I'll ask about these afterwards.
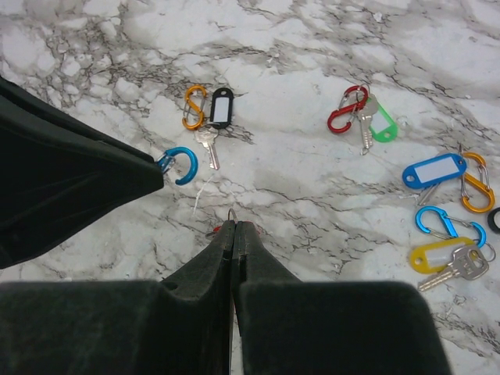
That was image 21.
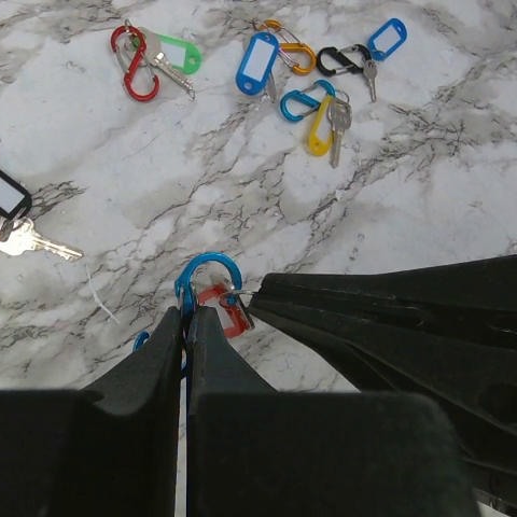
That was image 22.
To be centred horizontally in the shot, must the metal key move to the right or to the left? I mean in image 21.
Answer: Left
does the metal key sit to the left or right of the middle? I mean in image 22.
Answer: Right
